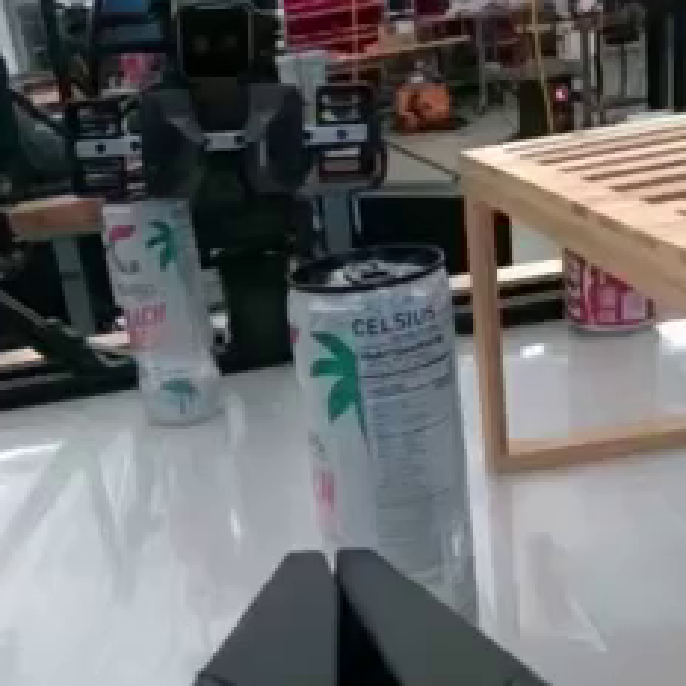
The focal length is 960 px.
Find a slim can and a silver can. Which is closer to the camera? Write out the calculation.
Slim can: at (149, 226), depth ≈ 61.0 cm
Silver can: at (371, 297), depth ≈ 31.2 cm
Comparison: 31.2 < 61.0
Closer to the camera: silver can
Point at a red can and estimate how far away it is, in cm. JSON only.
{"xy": [607, 306], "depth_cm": 70.5}
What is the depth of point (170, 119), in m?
0.553
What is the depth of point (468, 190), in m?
0.466
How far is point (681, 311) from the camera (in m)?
0.250
